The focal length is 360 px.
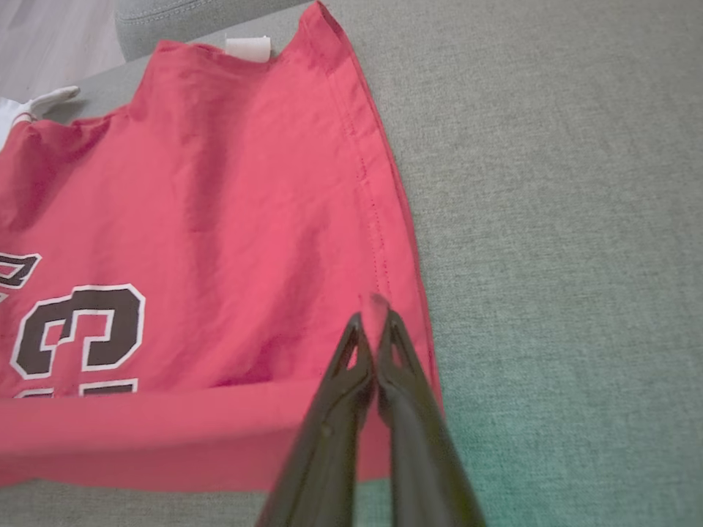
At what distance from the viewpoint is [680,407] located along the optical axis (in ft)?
0.380

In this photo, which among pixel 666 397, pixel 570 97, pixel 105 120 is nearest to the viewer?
pixel 666 397

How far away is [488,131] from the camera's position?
17.7cm

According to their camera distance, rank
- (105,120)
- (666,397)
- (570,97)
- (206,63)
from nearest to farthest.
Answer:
(666,397), (570,97), (206,63), (105,120)

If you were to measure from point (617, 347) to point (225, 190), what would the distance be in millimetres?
190

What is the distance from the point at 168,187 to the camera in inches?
7.91

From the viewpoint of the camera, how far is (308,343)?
0.492 feet

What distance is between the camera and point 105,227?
0.664ft

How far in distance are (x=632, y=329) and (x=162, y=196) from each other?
0.228 meters

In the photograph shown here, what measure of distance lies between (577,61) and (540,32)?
0.030 m

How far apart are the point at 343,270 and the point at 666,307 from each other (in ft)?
0.421

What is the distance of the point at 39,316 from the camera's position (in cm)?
19.0

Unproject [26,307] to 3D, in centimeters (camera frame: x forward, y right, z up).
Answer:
(19.4, -17.4, -2.3)

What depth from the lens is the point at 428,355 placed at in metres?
0.136

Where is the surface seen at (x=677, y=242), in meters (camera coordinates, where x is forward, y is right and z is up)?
(0.137, 0.131, 0.009)

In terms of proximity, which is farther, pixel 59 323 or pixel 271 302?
pixel 59 323

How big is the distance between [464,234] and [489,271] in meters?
0.020

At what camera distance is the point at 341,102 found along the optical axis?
199 mm

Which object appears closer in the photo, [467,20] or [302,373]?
[302,373]

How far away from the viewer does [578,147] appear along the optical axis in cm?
16.3

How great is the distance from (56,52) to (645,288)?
1.575 meters

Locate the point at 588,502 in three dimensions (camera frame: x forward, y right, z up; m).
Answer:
(0.112, 0.082, -0.083)
